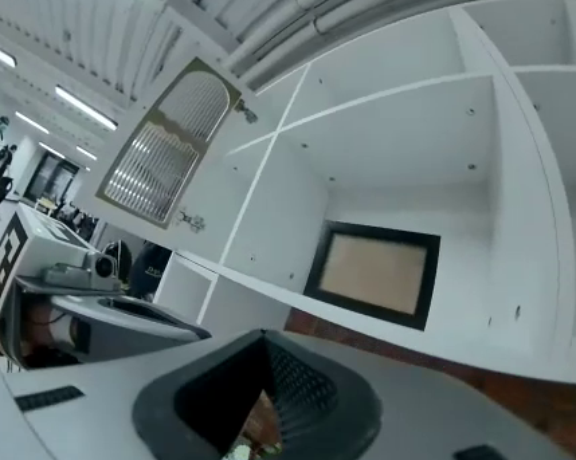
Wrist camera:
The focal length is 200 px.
The point at x=211, y=173 or the point at x=191, y=335, which one's closer?
Answer:
The point at x=191, y=335, by the look of it.
What's the as-the-crow-flies distance from the point at x=191, y=335 to the point at x=246, y=278? Round it.
Answer:
Looks like 20 centimeters.
So how far away from us is the point at x=141, y=212 in this picture? Round it.
Answer:
Maybe 47 centimeters.
Please compare the point at x=443, y=181 and the point at x=81, y=223 and say which is nearer to the camera.
Answer:
The point at x=443, y=181 sits closer.
Tell me how far into the scene the point at x=246, y=278 sits, measured from the camera. Round it.
Answer:
Roughly 29 centimeters from the viewpoint.
Is the point at x=196, y=240 more distant from the camera than 90 centimeters? Answer yes or no.
Answer:
no
What is the distance between the point at x=211, y=173 and the point at x=141, y=212, measured point to point? Round it.
Answer:
approx 24 centimeters
Determine the distance from the point at x=443, y=181 to the point at x=196, y=240. Round it.
Answer:
Roughly 66 centimeters in a straight line.
